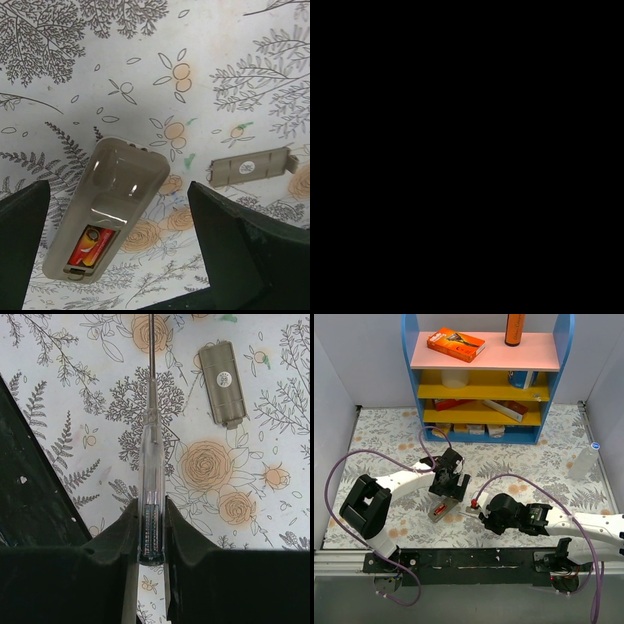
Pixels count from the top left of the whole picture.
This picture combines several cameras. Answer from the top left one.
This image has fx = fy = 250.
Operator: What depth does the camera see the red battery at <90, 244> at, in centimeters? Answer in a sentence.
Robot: Seen from the camera, the red battery at <90, 244> lies at a depth of 17.6 centimeters.
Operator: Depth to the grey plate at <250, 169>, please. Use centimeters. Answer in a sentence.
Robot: The grey plate at <250, 169> appears at a camera distance of 18.0 centimeters.
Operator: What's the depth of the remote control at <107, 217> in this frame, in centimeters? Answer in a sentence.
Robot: Measured from the camera, the remote control at <107, 217> is 16.5 centimeters away.
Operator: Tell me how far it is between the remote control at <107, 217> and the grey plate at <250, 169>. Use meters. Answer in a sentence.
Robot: The Euclidean distance from the remote control at <107, 217> to the grey plate at <250, 169> measures 0.107 meters.
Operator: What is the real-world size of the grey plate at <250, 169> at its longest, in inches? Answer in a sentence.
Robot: At its longest, the grey plate at <250, 169> measures roughly 2.4 inches.
